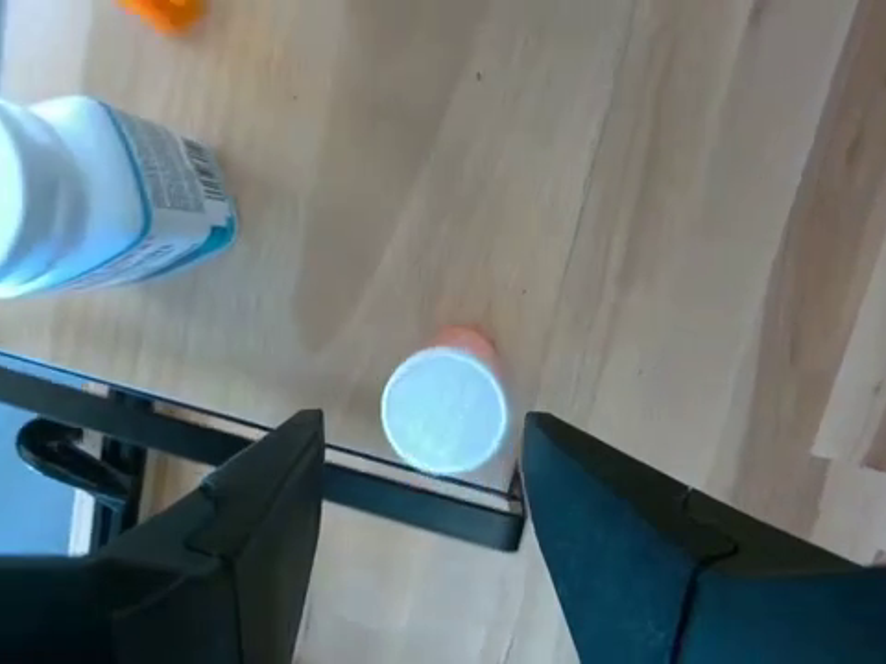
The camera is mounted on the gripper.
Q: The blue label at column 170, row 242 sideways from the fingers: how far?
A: 6.4 cm to the left
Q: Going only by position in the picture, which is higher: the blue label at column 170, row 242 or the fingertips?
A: the blue label at column 170, row 242
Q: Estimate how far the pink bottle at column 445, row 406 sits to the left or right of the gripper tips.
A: 0.5 cm to the right
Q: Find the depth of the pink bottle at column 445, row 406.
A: ~14.0 cm
